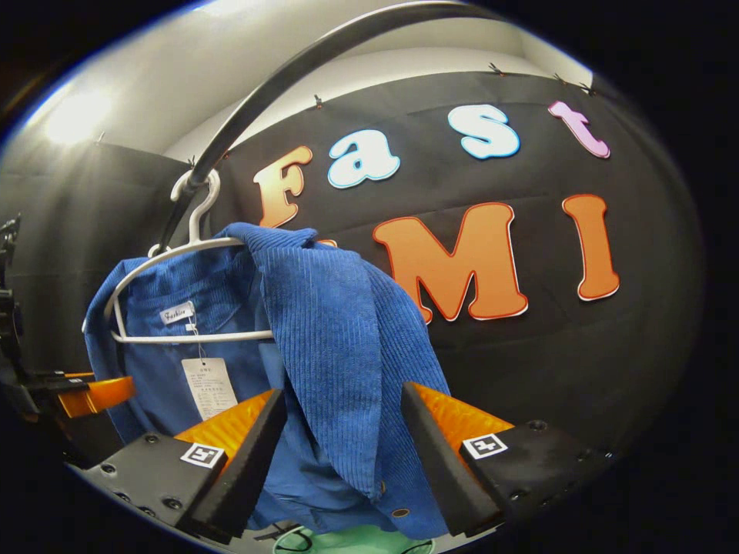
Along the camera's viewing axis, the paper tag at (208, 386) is 19.5 centimetres out.
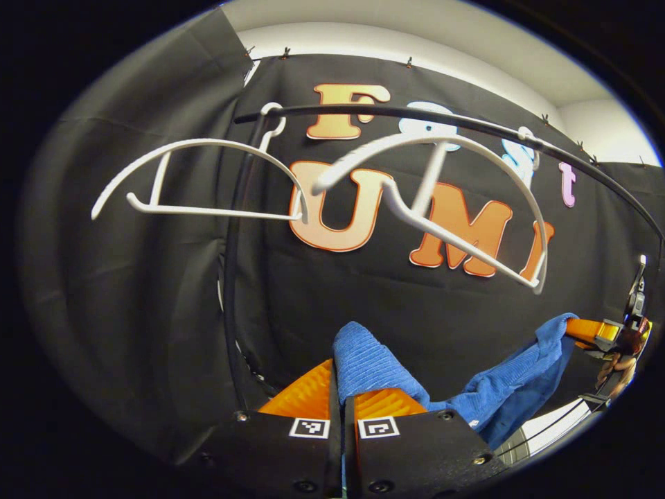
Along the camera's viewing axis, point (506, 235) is 59.6 centimetres out.
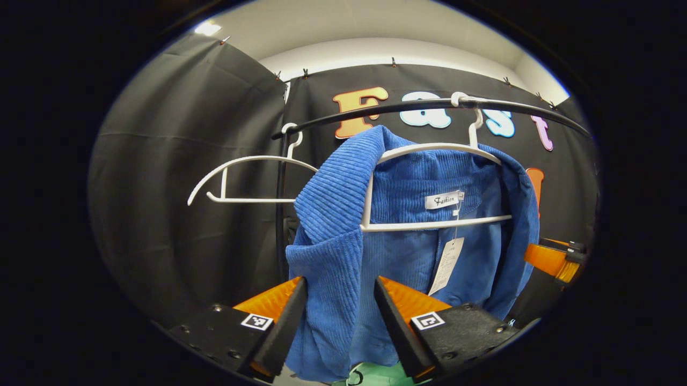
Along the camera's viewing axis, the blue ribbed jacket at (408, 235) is 16.6 centimetres out.
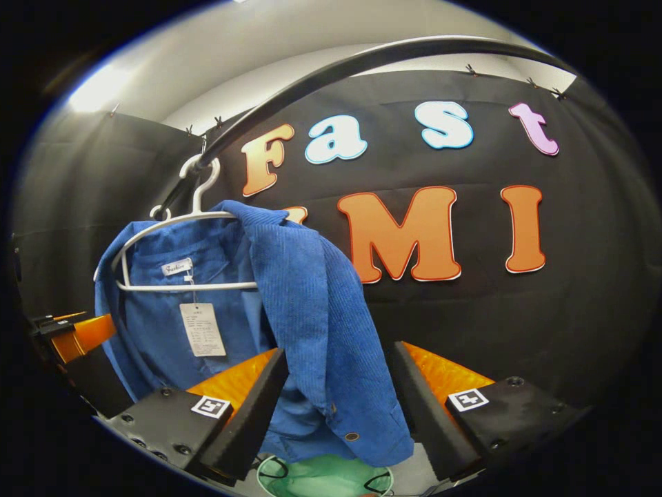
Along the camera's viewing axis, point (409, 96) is 62.1 centimetres out.
